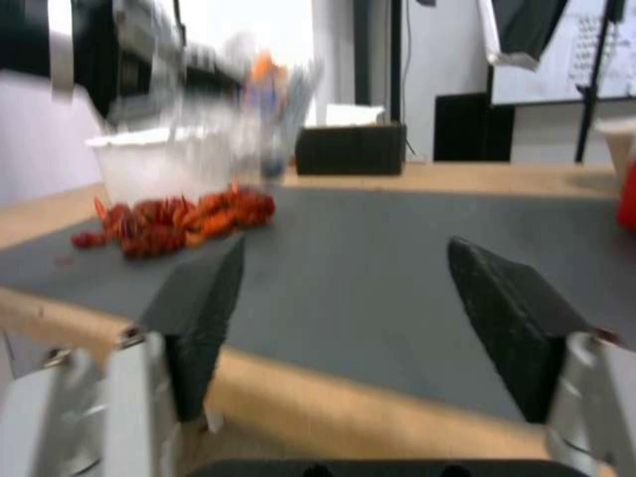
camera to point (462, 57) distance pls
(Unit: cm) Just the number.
236.1
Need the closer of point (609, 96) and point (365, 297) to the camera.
point (365, 297)
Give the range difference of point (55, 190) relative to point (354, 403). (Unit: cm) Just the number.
68.8
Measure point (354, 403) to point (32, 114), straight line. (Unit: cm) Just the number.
106.3
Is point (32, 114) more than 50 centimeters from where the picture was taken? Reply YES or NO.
YES
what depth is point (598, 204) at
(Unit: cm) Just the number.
41.1
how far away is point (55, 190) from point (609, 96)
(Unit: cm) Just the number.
287.7
